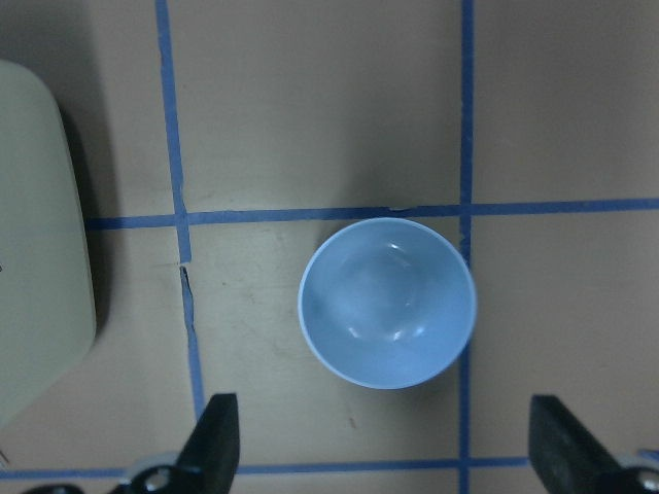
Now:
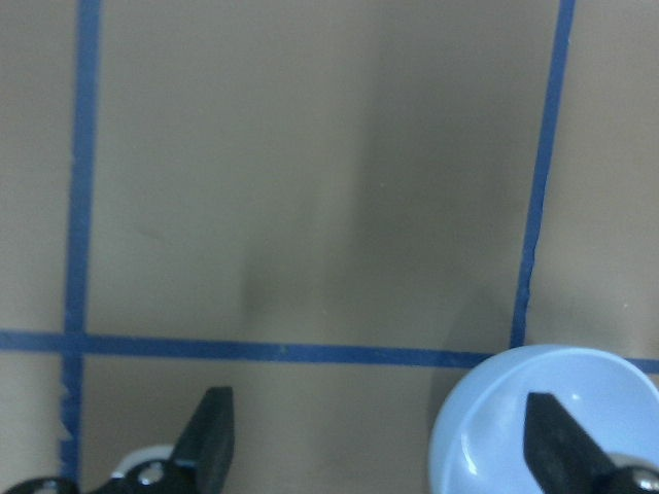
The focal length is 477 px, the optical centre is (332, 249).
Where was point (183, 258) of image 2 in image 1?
[525, 152]
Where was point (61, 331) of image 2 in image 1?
[458, 203]
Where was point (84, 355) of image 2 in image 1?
[471, 216]
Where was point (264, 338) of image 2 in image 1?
[576, 198]
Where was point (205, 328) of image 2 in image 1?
[539, 195]
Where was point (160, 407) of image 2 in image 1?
[514, 245]
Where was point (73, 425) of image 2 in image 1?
[466, 255]
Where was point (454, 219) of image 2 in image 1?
out of view
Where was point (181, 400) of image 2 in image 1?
[526, 241]
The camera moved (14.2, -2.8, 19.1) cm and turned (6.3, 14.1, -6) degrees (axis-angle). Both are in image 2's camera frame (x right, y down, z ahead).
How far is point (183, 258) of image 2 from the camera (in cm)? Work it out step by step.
Match in image 1: (525, 152)
Lens distortion: small
With the camera's turn undone = (525, 152) rotated by (-6.3, -14.1, 6) degrees = (402, 223)
Parallax in x = 402 - 183 = 219 px
Pixels from centre = 402 - 332 = 70 px
Depth = (focal length × move right - pixels from centre × move ahead) / parallax = (477 × 14.2 - 70 × 19.1) / 219 = (6773.4 - 1337) / 219 = 5436.4 / 219 = 24.8 cm
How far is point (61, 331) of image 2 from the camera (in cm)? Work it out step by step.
Match in image 1: (458, 203)
Lens distortion: small
With the camera's turn undone = (458, 203) rotated by (-6.3, -14.1, 6) degrees = (339, 263)
Parallax in x = 339 - 61 = 278 px
Pixels from centre = 339 - 332 = 7 px
Depth = (focal length × move right - pixels from centre × move ahead) / parallax = (477 × 14.2 - 7 × 19.1) / 278 = (6773.4 - 133.7) / 278 = 6639.7 / 278 = 23.9 cm
